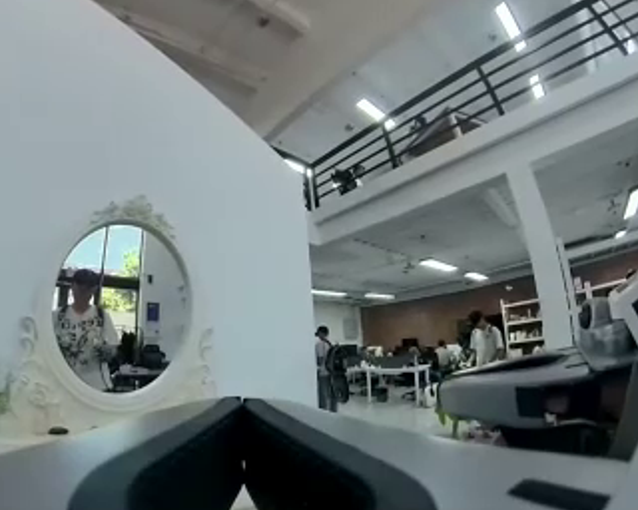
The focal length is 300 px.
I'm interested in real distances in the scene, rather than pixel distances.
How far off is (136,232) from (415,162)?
3.027 meters

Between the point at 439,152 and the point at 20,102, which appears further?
the point at 439,152

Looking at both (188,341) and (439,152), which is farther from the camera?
(439,152)

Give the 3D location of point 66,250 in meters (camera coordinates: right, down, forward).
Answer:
(-0.750, -0.016, 0.703)

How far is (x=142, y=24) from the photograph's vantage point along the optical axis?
144.47 inches

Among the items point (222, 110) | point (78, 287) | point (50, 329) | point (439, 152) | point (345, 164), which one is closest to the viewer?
point (50, 329)

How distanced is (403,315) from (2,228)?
22.250 feet

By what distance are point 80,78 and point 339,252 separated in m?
4.156

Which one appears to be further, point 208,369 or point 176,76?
point 176,76

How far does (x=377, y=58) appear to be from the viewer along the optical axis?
15.320 feet

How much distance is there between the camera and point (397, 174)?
3383mm

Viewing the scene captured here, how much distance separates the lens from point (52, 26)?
0.771 meters

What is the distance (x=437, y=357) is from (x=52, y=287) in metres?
6.724

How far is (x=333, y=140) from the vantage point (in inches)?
240.54

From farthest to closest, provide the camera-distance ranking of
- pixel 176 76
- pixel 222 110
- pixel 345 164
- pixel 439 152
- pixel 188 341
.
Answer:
pixel 345 164 → pixel 439 152 → pixel 222 110 → pixel 176 76 → pixel 188 341

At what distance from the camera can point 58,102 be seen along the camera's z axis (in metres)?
0.758

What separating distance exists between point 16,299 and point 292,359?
1.102 m

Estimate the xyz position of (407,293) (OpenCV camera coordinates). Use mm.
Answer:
(1913, 824, 6572)

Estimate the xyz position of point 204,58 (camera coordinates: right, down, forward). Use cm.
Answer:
(-187.1, -354.8, 452.2)

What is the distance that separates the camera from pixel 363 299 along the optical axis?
6.248 metres

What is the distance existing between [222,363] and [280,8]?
530.9 centimetres

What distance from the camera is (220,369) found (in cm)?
102.2

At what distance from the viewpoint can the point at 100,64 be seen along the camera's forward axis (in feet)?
3.011
